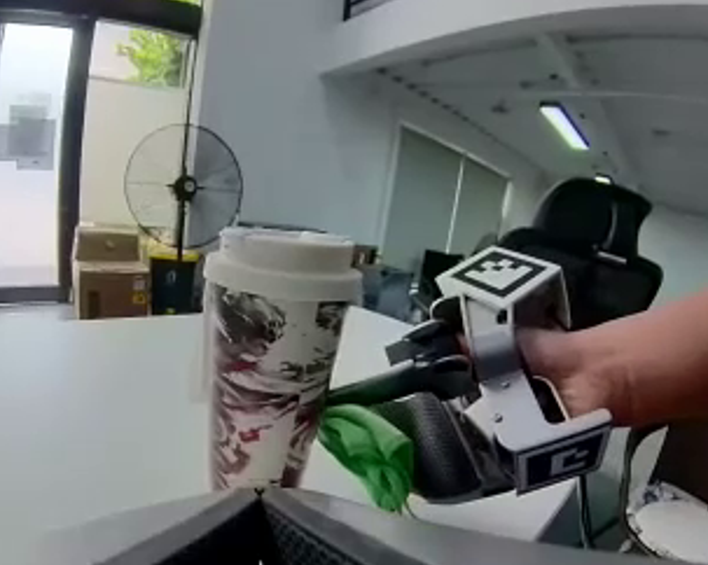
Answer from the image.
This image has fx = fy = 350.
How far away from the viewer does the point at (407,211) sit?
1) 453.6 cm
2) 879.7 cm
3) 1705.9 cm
1) 453.6 cm
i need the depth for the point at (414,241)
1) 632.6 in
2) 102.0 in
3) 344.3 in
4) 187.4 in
4) 187.4 in
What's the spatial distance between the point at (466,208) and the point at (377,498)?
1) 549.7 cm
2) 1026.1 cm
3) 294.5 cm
1) 549.7 cm
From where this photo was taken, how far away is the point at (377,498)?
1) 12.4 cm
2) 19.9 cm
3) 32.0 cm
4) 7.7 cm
2) 19.9 cm
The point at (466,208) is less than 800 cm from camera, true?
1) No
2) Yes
2) Yes
